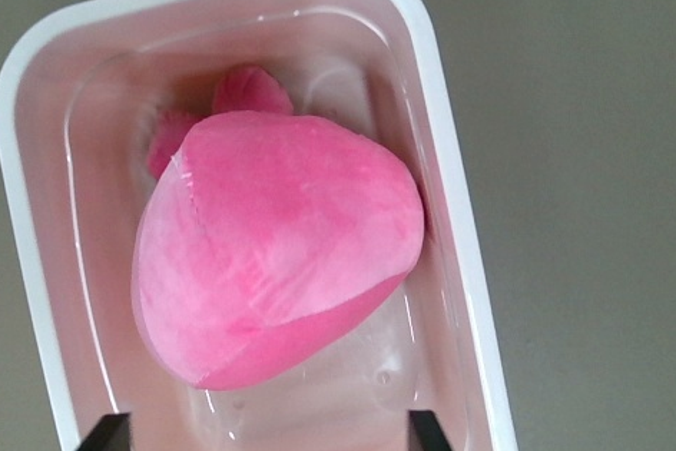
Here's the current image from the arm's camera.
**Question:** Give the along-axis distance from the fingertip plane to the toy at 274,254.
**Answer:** 10.3 centimetres forward.

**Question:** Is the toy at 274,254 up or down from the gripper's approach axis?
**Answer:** Up.

